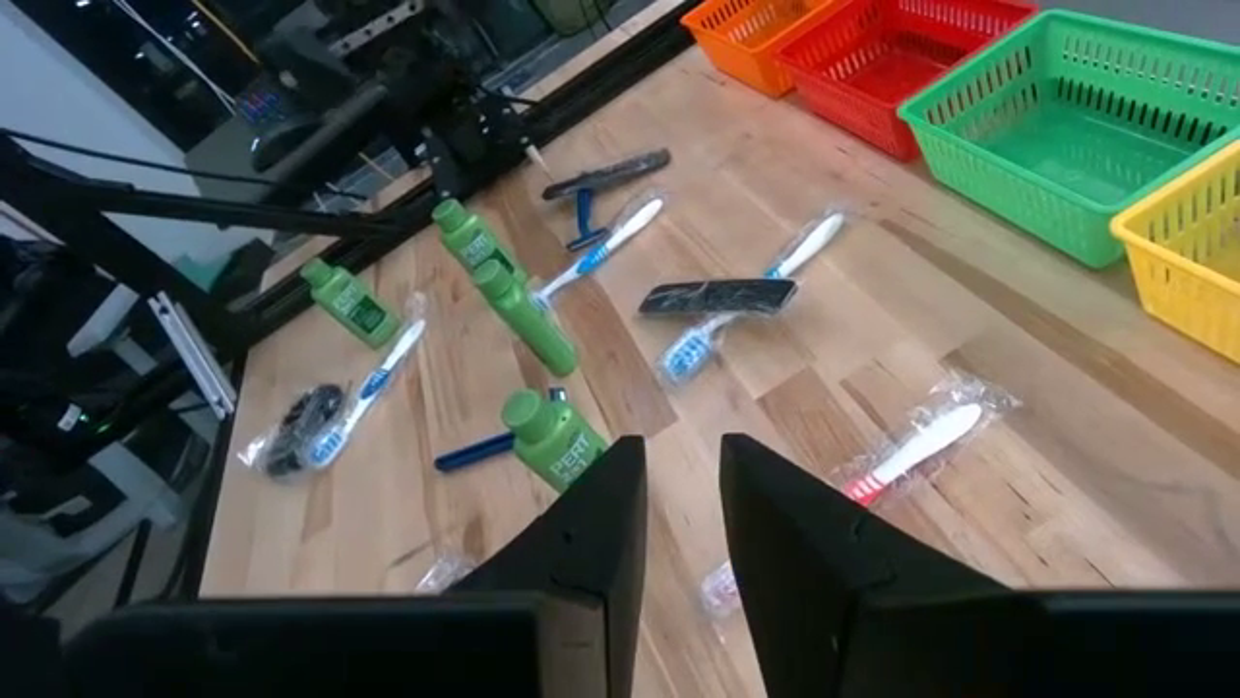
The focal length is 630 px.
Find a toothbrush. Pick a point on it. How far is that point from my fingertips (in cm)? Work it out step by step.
Where the fingertips would meet: pixel (693, 457), depth ≈ 10.9 cm
Toothbrush: pixel (330, 444), depth ≈ 52.6 cm
Ahead = object depth - fingertip depth = 52.6 - 10.9 = 41.7 cm
Right of the fingertips ≈ -26.5 cm
Down from the fingertips ≈ 6.1 cm
Distance = √(ahead² + right² + down²) = √(41.7² + (-26.5)² + 6.1²) = 49.8 cm
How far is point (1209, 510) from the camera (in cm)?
23.9
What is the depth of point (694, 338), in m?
0.41
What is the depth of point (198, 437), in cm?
142.3
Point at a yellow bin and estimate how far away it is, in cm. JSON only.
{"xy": [1177, 231], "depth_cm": 27.9}
